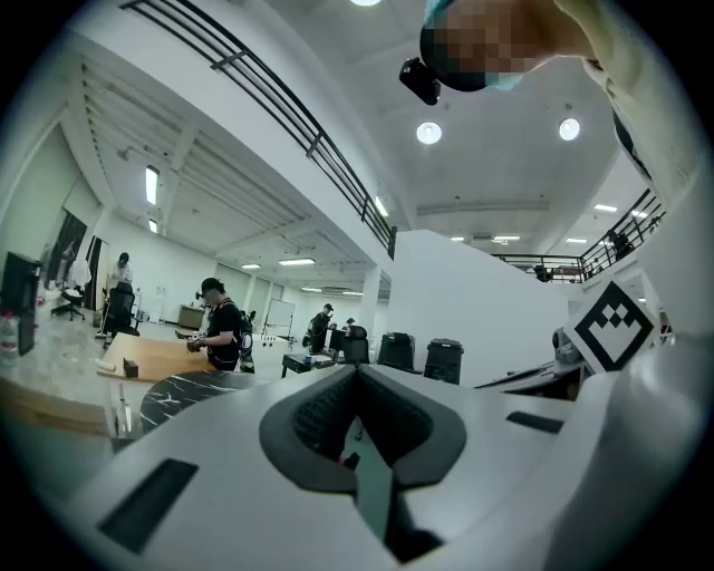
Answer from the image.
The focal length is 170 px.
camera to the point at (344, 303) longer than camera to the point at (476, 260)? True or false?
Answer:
true
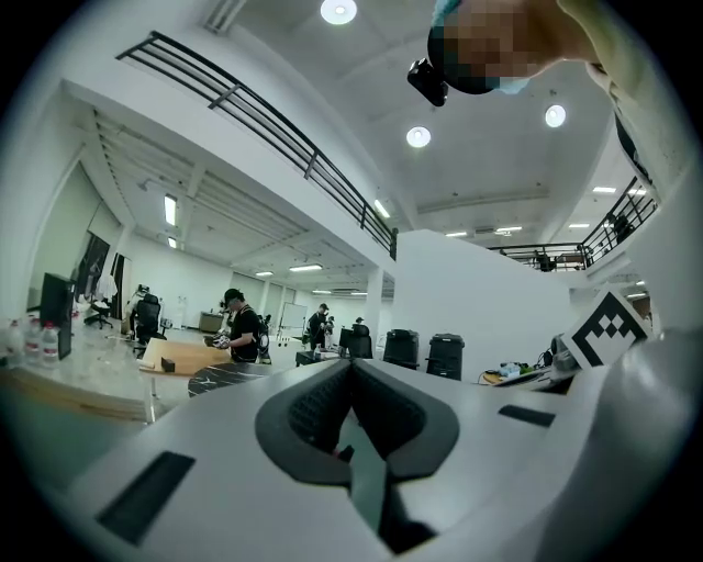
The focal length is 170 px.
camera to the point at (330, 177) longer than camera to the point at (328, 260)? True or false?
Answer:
false
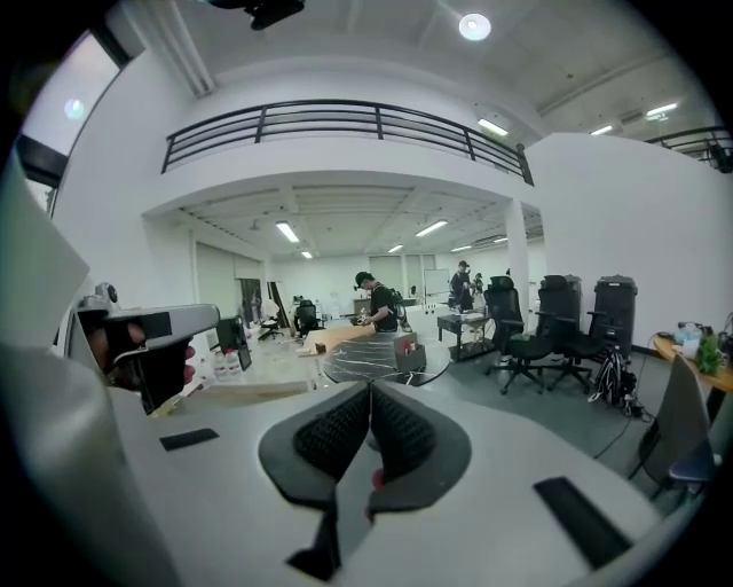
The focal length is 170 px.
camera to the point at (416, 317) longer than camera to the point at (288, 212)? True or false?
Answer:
true
